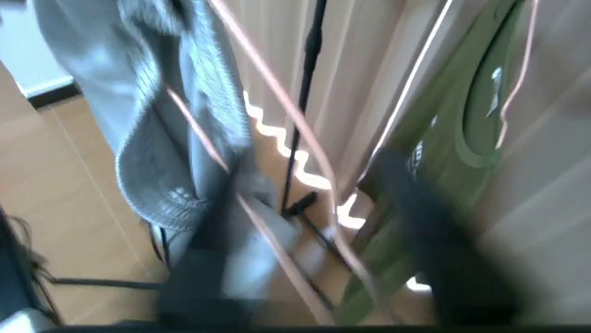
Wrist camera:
The camera's distance to the spot at <72, 288> comes out to 104.5cm.
Out of the spot at <110, 264> and the spot at <521, 258>, closest to the camera is the spot at <521, 258>.
The distance from the camera to the spot at <15, 94> is 149.4cm.
Seen from the camera, the spot at <525, 83> lies at a depth of 50.8cm.
A straight line from the spot at <23, 159> to the spot at <110, 264> would be 67.3cm long.
Relative to the camera, the spot at <38, 143> sits at a depth of 135.5cm.
